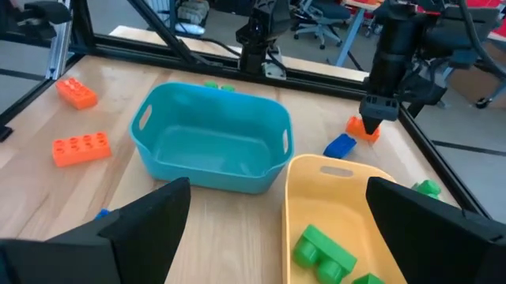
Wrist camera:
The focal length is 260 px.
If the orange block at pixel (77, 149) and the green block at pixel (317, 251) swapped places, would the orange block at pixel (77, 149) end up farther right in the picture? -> Yes
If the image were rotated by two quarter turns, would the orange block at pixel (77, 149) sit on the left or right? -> Right
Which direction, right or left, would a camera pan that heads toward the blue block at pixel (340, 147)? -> Right
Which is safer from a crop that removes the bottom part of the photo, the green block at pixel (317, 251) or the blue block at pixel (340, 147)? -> The blue block
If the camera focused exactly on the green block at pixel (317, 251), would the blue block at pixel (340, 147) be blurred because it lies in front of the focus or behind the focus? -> Behind the focus
